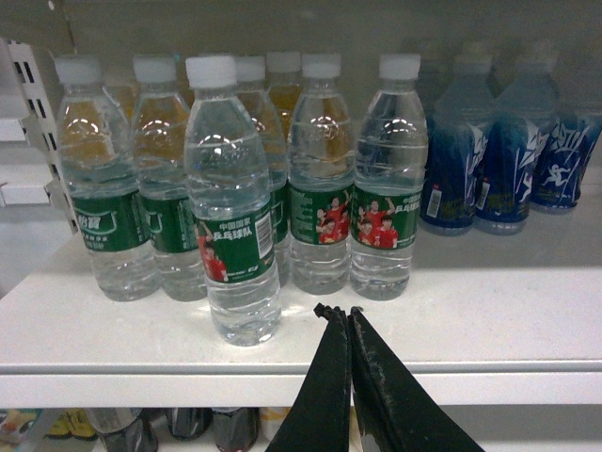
The shelf at (470,320) lies at a distance from the spot at (166,274) of about 29 cm.
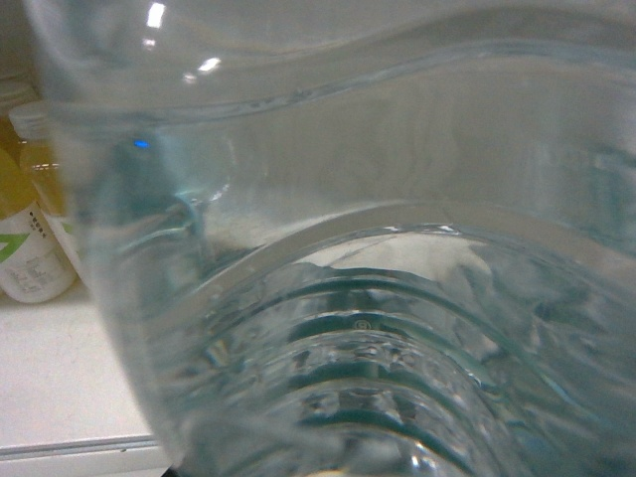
The spot at (59,454) lies at a distance from the spot at (34,415) of about 4 cm.
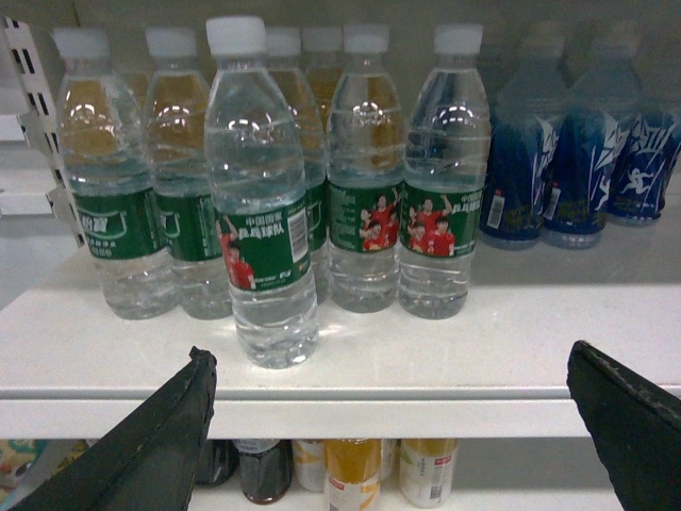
The white shelf at (426,415) lies at a distance from the spot at (362,394) of about 5 cm.
